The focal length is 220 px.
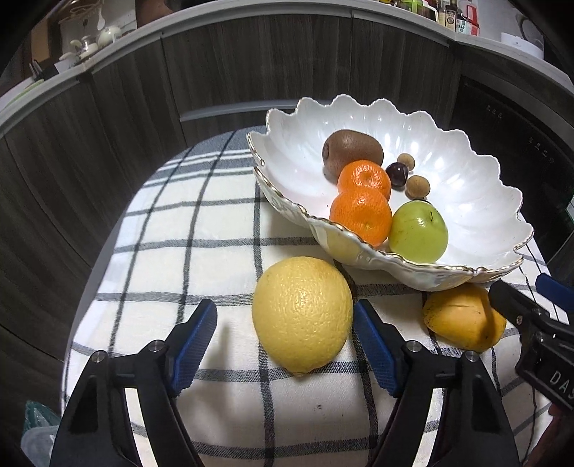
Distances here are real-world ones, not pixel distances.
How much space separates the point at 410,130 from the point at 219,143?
287 millimetres

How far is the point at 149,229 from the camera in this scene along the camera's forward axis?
0.653 ft

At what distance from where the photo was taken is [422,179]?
0.618 ft

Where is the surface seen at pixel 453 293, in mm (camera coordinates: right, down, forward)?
(115, 33, 116)

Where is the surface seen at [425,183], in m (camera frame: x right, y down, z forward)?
(0.145, -0.063, 0.187)

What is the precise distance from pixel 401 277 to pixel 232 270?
0.394 ft

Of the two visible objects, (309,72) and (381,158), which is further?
(309,72)

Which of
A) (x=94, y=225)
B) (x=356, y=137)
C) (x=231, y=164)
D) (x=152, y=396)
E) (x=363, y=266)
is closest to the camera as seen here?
(x=152, y=396)

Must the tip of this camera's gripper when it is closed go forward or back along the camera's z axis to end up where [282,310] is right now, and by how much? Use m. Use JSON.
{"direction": "back", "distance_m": 0.032}

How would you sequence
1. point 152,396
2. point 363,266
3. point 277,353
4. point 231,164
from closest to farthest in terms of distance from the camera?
point 152,396, point 277,353, point 363,266, point 231,164

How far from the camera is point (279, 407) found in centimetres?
10.5

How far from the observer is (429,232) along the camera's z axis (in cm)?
12.5

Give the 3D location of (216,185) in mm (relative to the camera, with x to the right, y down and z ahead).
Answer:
(-77, -66, 237)

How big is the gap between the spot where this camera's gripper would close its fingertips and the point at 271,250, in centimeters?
5.7

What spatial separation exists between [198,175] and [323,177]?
0.505 ft

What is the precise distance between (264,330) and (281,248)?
8.7cm

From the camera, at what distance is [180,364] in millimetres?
64

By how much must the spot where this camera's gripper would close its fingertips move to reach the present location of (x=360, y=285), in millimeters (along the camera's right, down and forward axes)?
(56, -4, 25)

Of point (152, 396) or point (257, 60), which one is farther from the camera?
point (257, 60)

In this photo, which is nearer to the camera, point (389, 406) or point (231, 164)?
point (389, 406)

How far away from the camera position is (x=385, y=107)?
248mm

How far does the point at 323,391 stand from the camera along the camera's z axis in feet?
0.364

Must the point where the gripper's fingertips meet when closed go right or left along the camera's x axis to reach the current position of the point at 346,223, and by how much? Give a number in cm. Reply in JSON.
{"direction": "right", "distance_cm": 4.0}

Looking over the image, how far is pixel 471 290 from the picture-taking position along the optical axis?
111 millimetres

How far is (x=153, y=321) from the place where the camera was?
13.8 centimetres

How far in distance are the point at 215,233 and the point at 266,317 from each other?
4.49 inches

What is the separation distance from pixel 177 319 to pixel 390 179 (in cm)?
23.8
